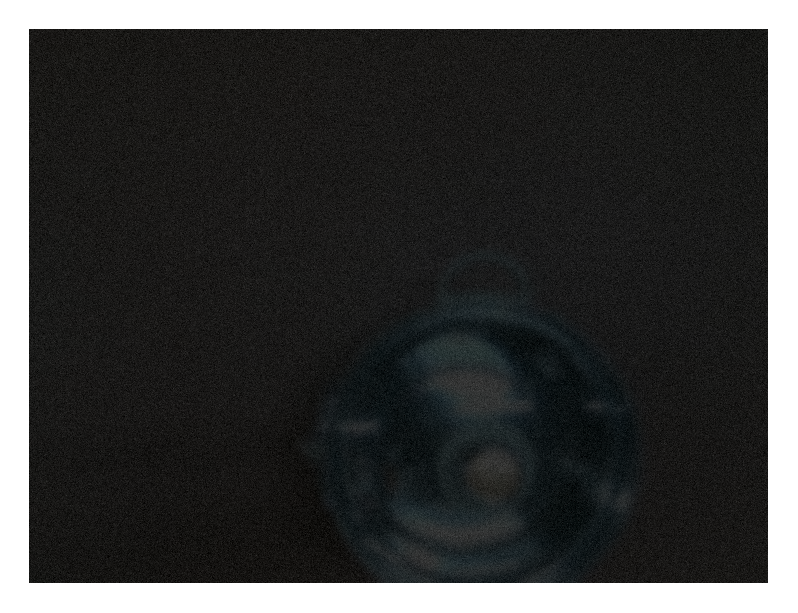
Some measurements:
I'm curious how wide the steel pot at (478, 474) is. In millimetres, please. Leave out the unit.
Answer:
240
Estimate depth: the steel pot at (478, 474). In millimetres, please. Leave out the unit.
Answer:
467
